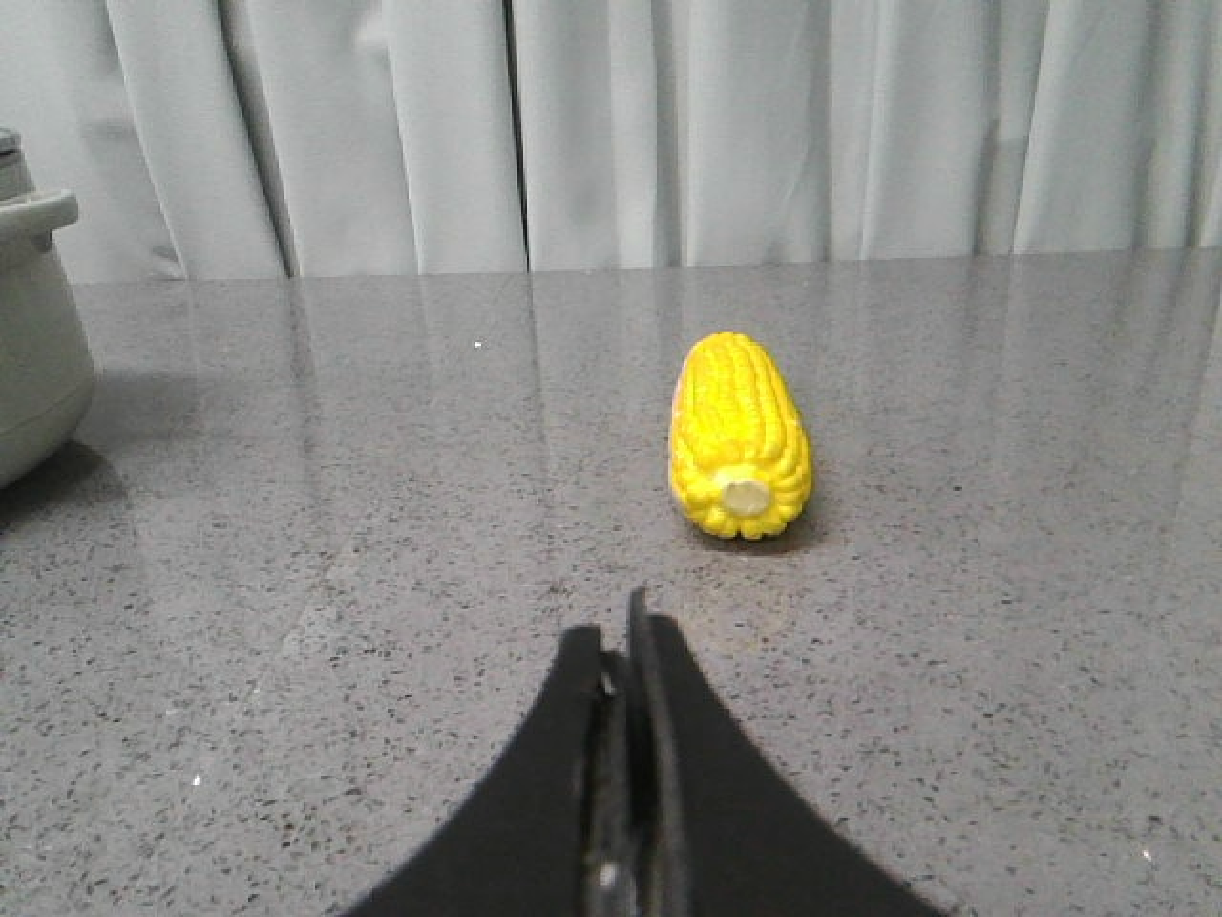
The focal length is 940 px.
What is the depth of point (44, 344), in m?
0.39
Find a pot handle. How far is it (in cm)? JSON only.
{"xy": [29, 214], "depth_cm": 34.2}
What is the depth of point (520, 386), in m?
0.51
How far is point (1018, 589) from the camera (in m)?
0.31
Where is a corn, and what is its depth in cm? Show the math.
Pixel: (739, 432)
Endpoints: (669, 436), (808, 436)
Span in pixels = 808 − 669 = 139 px
True span ≈ 5.1 cm
Distance from the camera = focal length × true span / span in pixels = 940 × 5.1 / 139 = 34.5 cm
